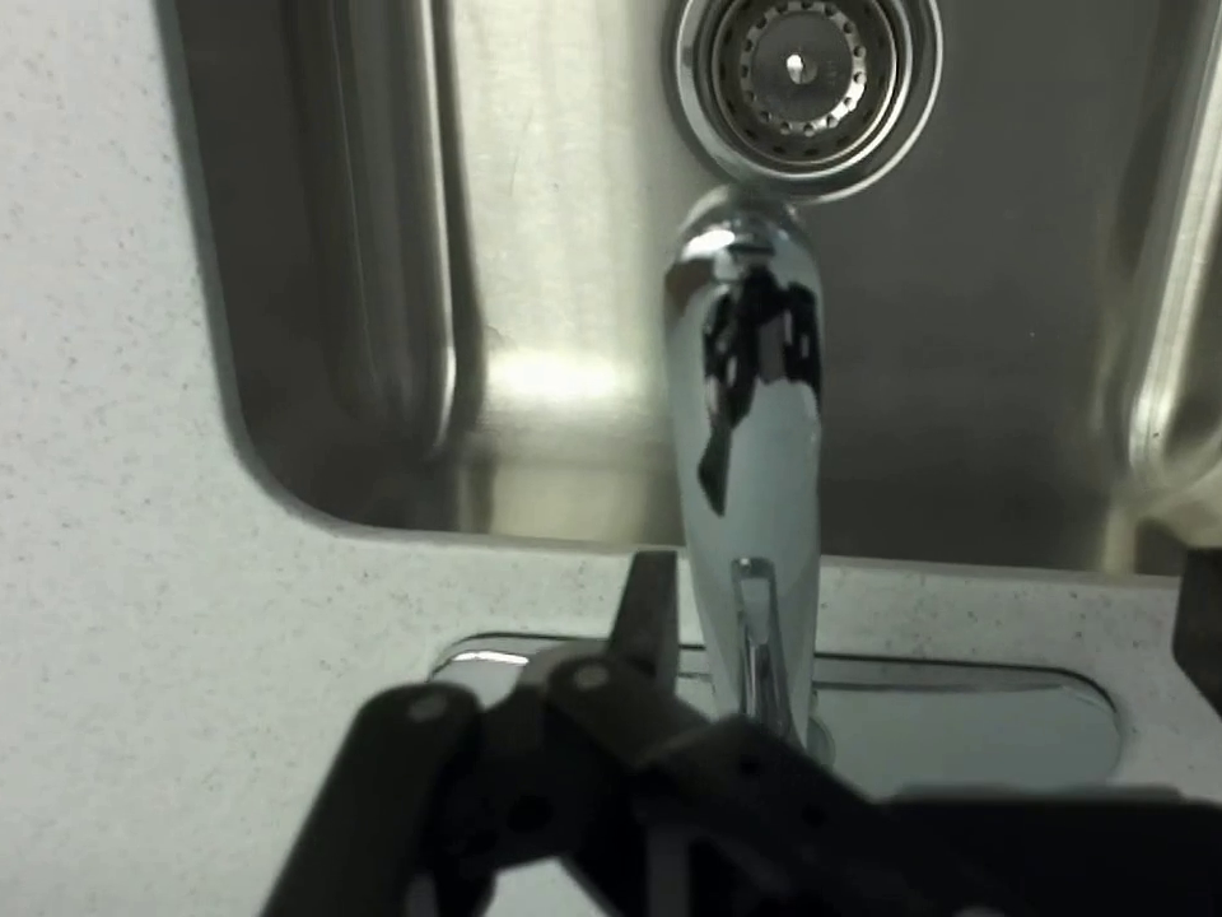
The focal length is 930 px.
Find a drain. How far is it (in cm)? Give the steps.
Location: (805, 74)
Endpoints: (679, 99), (932, 99)
Apparent span = 932 − 679 = 253 px
Actual span ≈ 11.2 cm
Distance = focal length × actual span ÷ apparent span = 930 × 11.2 ÷ 253 = 41.2 cm
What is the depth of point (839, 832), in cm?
8.3
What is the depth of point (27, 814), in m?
0.381
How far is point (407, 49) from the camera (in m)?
0.398
